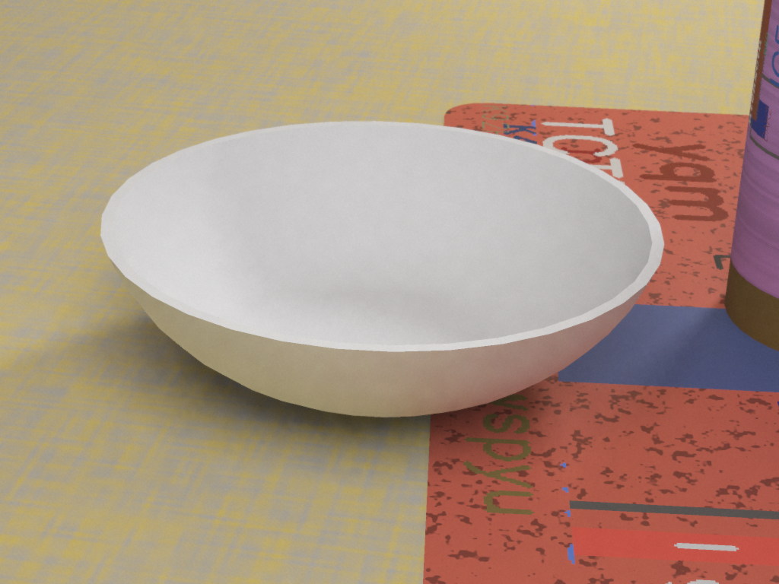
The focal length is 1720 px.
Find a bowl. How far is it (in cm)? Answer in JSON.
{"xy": [381, 261], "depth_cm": 48.6}
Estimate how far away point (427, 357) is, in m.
0.37
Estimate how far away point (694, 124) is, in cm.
61.5
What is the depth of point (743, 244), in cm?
46.4
